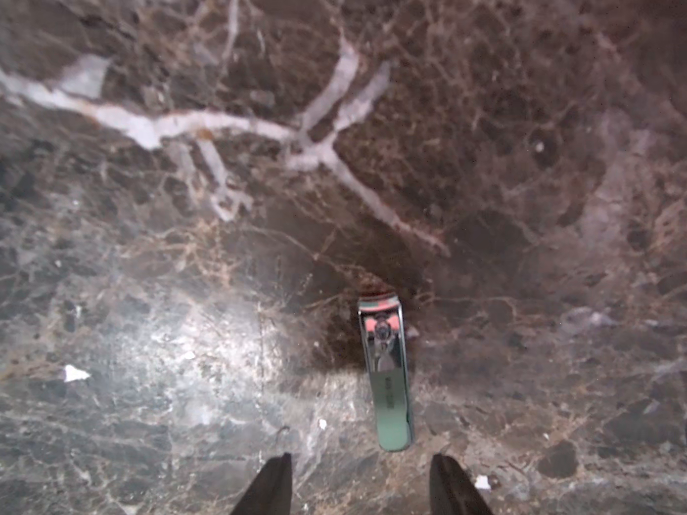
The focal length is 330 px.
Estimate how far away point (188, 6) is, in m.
0.081
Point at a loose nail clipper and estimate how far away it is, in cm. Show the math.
Location: (387, 375)
Edge pixels: (378, 294), (401, 451)
Span in pixels = √((401 - 378)² + (451 - 294)²) = 159 px
Real span ≈ 5.6 cm
Distance from the camera = focal length × real span / span in pixels = 330 × 5.6 / 159 = 11.6 cm
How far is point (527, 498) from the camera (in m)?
0.132
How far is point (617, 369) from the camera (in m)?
0.116
